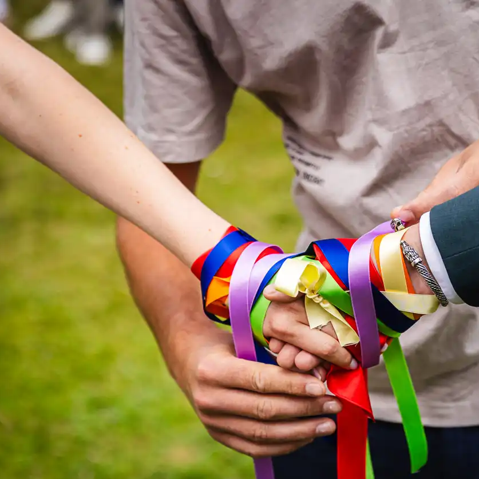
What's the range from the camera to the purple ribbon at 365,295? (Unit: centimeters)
113.1 centimeters

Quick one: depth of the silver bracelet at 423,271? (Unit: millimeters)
1084 millimeters

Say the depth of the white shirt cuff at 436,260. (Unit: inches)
41.4 inches

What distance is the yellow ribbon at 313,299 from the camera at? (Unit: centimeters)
115.4 centimeters

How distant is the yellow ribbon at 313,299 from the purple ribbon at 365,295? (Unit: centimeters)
5.3 centimeters

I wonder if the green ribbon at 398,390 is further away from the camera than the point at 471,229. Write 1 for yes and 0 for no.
1

